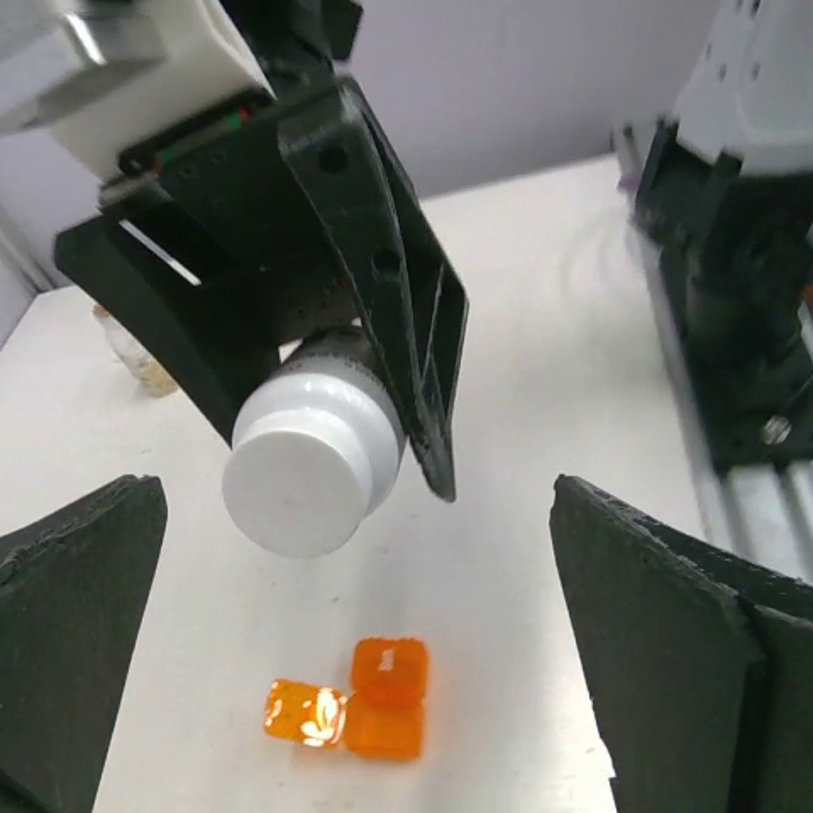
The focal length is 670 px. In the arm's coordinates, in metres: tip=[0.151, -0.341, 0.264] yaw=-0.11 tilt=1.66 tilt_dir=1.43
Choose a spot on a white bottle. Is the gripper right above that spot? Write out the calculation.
White bottle: pixel (315, 439)
Where the gripper would land: (532, 794)
Offset right in the image ≈ -0.010 m
Offset up in the image ≈ 0.020 m
Image right, in the arm's axes = (cos(yaw), sin(yaw)) = (cos(-0.11), sin(-0.11)) = (0.994, -0.110)
Image up, in the arm's axes = (-sin(yaw), cos(yaw)) = (0.110, 0.994)
Move = offset right · image right + offset up · image up = -0.010 · (0.994, -0.110) + 0.020 · (0.110, 0.994) = (-0.008, 0.021) m
Target = tip + move = (0.151, -0.341) + (-0.008, 0.021) = (0.143, -0.320) m
Distance to move = √((-0.008)² + 0.021²) = 0.022 m
Lined up (within 0.02 m)? 0.022 ≥ 0.02, so no
